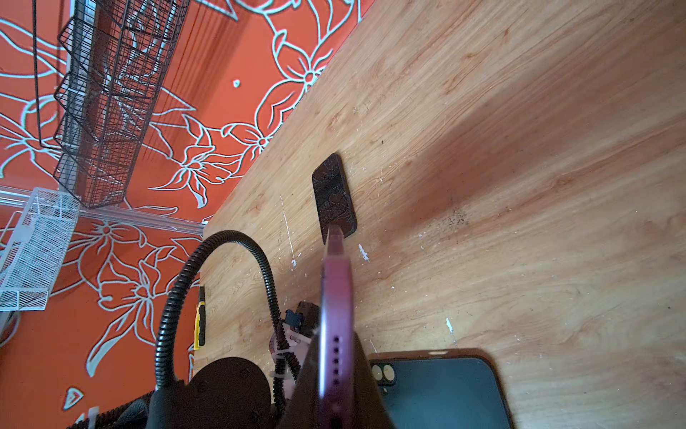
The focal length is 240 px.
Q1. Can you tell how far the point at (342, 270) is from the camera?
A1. 66 mm, roughly.

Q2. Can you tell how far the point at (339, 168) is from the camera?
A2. 420 mm, roughly.

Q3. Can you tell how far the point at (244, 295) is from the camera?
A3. 593 mm, roughly.

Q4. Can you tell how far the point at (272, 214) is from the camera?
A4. 581 mm, roughly.

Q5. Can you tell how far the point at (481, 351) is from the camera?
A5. 227 mm, roughly.

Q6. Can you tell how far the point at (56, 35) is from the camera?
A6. 428 mm, roughly.

